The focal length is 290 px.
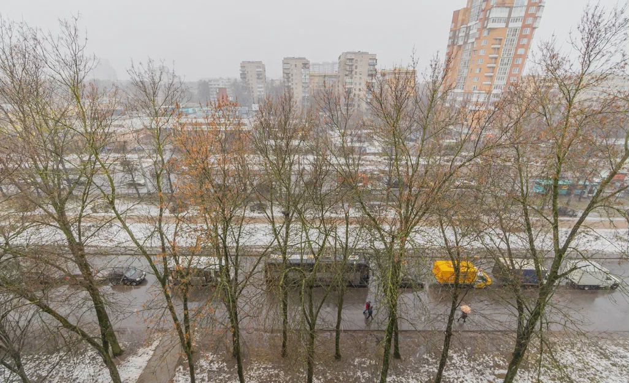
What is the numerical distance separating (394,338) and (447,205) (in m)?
5.18

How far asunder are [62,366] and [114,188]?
23.9ft

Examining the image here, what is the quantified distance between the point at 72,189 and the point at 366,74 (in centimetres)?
5995

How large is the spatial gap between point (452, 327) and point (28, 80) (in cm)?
1602

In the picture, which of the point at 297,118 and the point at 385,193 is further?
the point at 297,118

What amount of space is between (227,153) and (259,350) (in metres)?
7.37

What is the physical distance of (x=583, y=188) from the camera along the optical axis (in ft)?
74.6

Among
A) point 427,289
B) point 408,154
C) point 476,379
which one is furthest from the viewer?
point 427,289

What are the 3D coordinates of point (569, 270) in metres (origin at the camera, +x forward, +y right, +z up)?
(6.79, 6.01, -1.86)

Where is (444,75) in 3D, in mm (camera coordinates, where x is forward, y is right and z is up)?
(6543, 2964, 2630)

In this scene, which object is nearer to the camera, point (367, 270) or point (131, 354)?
point (131, 354)

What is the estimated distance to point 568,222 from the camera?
64.5ft

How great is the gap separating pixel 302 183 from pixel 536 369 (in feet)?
27.8

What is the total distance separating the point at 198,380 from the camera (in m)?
9.39

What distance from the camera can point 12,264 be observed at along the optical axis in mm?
6930

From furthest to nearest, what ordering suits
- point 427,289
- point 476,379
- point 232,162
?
1. point 427,289
2. point 476,379
3. point 232,162

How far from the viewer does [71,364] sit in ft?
31.9

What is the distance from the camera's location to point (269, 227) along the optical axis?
707 inches

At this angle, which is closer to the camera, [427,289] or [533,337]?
[533,337]

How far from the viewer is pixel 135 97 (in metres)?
8.42

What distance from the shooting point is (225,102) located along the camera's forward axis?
26.6 ft

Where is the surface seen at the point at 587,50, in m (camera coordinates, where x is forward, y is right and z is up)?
(6.32, 5.99, 3.09)

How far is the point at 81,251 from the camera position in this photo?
772cm
